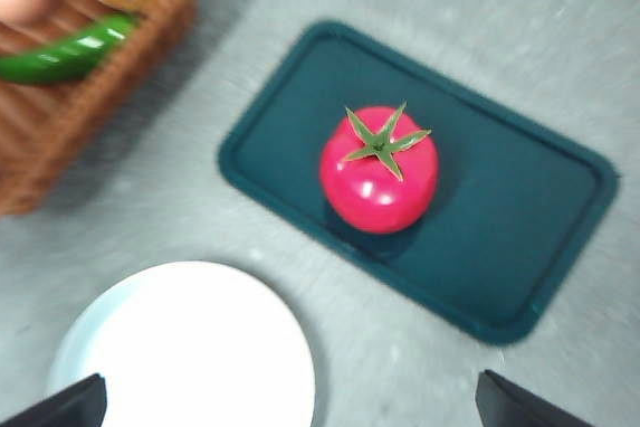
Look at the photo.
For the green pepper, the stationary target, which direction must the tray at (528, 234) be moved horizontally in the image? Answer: left
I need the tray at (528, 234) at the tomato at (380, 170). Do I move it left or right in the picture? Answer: left
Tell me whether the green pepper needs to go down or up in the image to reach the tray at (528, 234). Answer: down
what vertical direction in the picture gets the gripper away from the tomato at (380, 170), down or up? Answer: down
